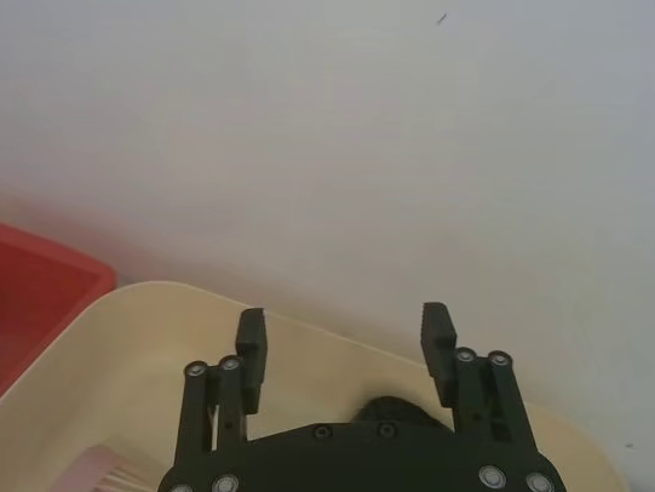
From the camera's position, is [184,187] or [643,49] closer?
[643,49]

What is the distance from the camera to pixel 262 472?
10.2cm

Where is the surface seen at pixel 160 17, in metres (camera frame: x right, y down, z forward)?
(-0.090, -0.123, 0.251)

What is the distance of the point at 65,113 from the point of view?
31.9 centimetres

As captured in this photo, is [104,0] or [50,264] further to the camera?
[50,264]

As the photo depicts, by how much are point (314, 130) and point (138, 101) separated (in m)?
0.116

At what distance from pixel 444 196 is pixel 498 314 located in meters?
0.090

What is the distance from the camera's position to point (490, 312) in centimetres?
30.2

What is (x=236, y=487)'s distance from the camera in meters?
0.099

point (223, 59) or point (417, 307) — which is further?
point (417, 307)

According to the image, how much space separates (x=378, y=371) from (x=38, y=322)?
0.854 ft

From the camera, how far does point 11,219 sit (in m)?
0.410

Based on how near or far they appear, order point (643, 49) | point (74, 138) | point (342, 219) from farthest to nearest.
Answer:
point (74, 138)
point (342, 219)
point (643, 49)

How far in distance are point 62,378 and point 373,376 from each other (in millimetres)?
197

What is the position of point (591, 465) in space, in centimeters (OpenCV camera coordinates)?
(16.1, 13.4, 29.1)

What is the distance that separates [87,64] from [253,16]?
0.122 m

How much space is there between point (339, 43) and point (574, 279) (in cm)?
18.5

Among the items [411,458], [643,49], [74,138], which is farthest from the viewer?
[74,138]

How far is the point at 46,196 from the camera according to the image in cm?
37.9

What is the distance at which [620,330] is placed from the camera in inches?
11.11

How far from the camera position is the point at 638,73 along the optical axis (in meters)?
0.203

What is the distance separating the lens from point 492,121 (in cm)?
23.4

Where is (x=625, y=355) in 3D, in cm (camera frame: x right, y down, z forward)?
(18.2, 6.7, 29.1)
